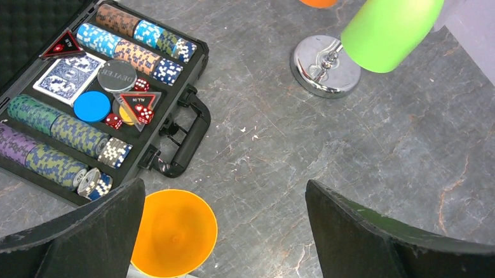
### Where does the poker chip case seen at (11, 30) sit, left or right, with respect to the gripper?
left

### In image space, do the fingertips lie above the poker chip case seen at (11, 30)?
no

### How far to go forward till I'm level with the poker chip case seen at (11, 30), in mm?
304 mm

